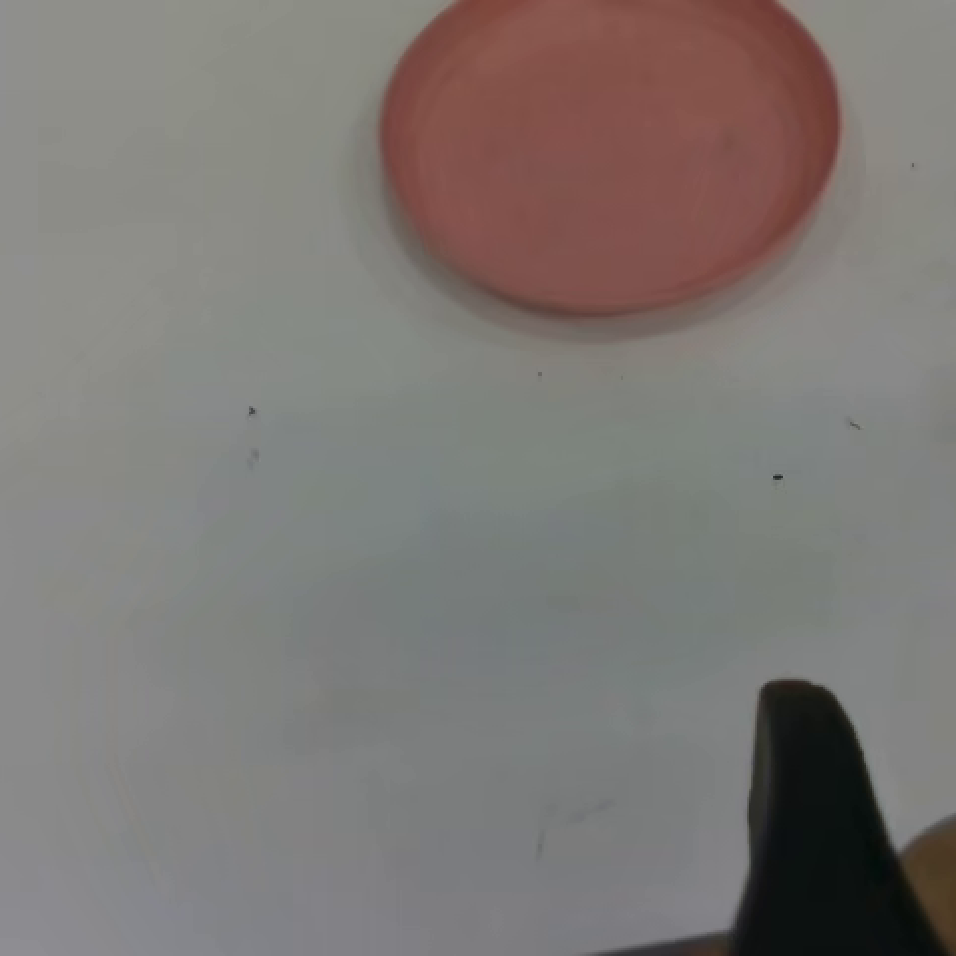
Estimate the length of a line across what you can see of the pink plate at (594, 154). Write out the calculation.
Actual span ≈ 19.4 cm
Edge pixels: (385, 156), (835, 156)
Apparent span = 835 - 385 = 450 px
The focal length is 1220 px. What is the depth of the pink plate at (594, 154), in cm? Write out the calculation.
Distance = focal length × actual span / apparent span = 1220 × 19.4 / 450 = 52.6 cm
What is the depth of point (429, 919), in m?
0.405
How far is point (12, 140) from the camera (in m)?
0.565
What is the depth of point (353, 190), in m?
0.543
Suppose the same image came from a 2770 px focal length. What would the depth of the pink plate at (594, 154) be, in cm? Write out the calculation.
Distance = focal length × actual span / apparent span = 2770 × 19.4 / 450 = 119.4 cm
